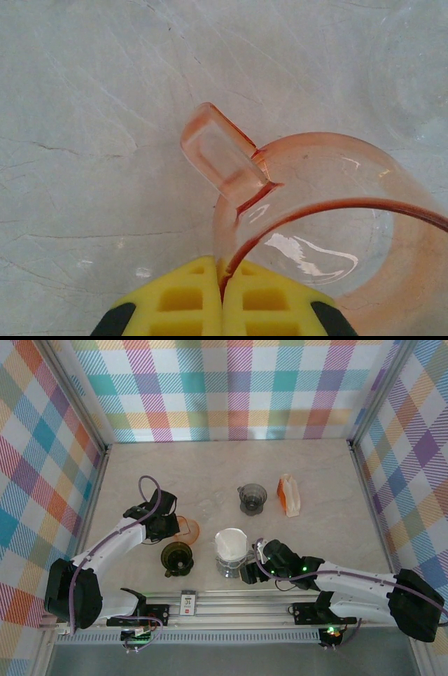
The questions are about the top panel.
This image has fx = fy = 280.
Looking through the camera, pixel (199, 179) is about 171 millimetres away.
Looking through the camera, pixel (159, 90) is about 162 millimetres away.
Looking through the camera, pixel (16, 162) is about 155 millimetres away.
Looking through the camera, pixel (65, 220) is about 162 millimetres away.
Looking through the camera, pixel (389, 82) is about 182 millimetres away.
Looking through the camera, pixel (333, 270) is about 168 millimetres away.
